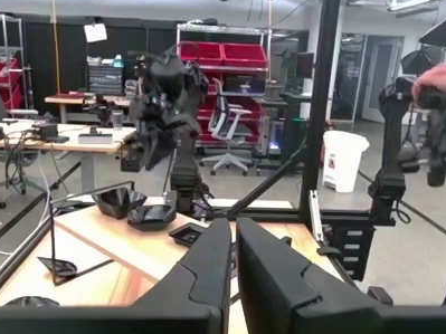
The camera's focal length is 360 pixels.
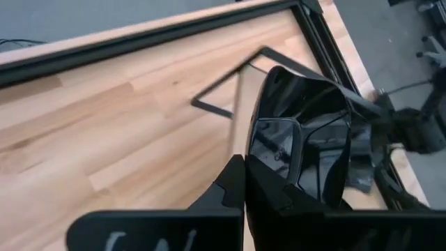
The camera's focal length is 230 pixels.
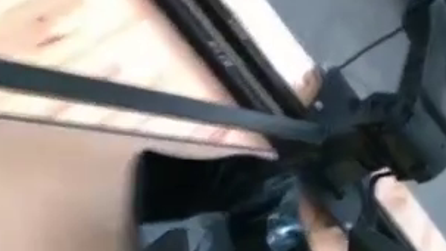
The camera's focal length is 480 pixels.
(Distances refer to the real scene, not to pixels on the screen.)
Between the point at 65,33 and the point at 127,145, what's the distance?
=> Roughly 0.23 m in a straight line.
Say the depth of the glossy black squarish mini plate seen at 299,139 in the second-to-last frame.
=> Somewhere near 0.13 m.
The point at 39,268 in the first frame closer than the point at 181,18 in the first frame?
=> yes
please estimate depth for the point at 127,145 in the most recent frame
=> Approximately 0.22 m.
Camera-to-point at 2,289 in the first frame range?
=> Maybe 0.68 m.
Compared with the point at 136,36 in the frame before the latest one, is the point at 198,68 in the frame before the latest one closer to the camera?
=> no
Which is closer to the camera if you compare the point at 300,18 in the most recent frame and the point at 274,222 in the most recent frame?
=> The point at 274,222 in the most recent frame, I think.
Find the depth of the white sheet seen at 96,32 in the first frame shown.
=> I'd estimate 4.72 m.
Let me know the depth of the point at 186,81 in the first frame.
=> Approximately 0.76 m.
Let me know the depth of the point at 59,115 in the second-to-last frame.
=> The point at 59,115 in the second-to-last frame sits about 0.27 m away.
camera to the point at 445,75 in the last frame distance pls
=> 0.52 m from the camera.
